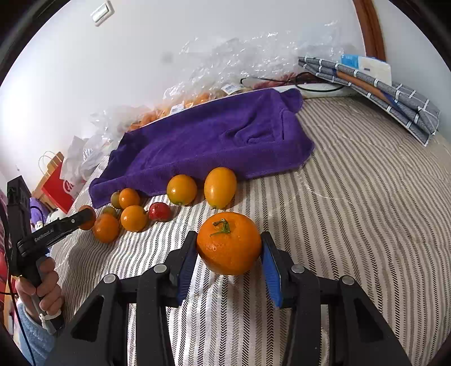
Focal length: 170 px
**Determine whether the biggest orange located at 229,240 is narrower than 60mm. Return a boolean.**
true

**What's the camera depth reading for the striped quilt located at 365,210? Give it in millimeters.**
~117mm

**How far into the scene is the biggest orange located at 229,240, counting from the camera? Give it in millimeters.**
~97mm

